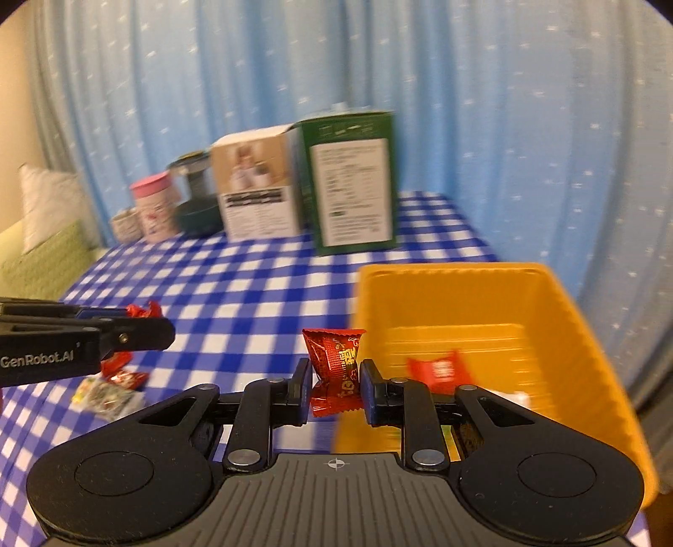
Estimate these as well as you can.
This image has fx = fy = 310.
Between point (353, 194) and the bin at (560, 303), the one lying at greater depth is point (353, 194).
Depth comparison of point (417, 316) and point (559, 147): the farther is point (559, 147).
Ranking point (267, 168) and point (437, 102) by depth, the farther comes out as point (437, 102).
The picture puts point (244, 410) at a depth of 3.0 in.
